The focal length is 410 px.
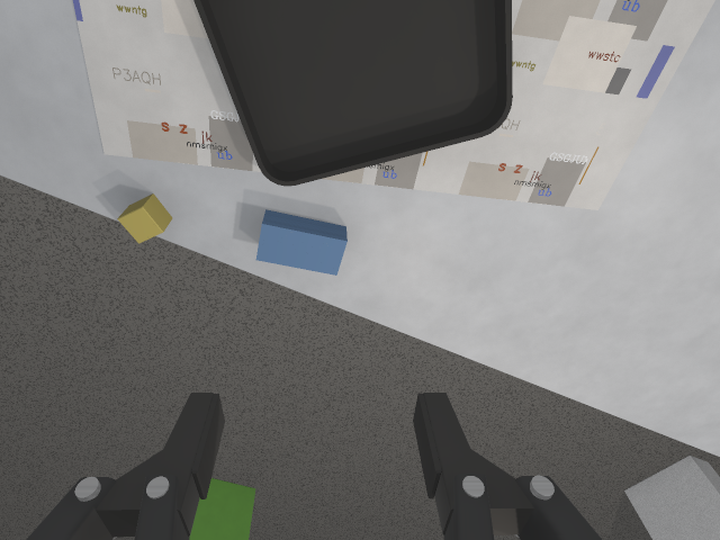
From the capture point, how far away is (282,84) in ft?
1.140

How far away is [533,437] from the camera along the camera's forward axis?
77.33 inches

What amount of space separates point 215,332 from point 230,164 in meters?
1.197

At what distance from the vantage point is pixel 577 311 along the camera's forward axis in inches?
20.90

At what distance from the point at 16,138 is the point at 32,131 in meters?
0.019

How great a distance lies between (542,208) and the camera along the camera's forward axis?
44.2 centimetres

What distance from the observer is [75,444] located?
1.822m

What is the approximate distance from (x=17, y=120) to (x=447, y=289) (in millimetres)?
469

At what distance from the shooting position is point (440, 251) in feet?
1.524

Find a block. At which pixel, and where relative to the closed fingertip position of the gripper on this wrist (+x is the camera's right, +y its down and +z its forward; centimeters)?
[302,242], offset (-4.7, -6.7, 29.5)

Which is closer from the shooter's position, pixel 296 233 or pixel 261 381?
pixel 296 233

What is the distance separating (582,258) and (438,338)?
0.631 ft

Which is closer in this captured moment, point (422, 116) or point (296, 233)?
point (422, 116)

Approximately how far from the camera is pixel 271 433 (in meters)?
1.847

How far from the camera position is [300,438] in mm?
1879

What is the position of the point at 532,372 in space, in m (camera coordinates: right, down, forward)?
(0.244, 0.146, 0.596)

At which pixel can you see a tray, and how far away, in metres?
(360, 78), 0.350 metres

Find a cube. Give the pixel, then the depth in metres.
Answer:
[145, 218], 0.382 metres

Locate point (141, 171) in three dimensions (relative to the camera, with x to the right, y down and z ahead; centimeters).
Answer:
(-21.5, -9.7, 38.6)
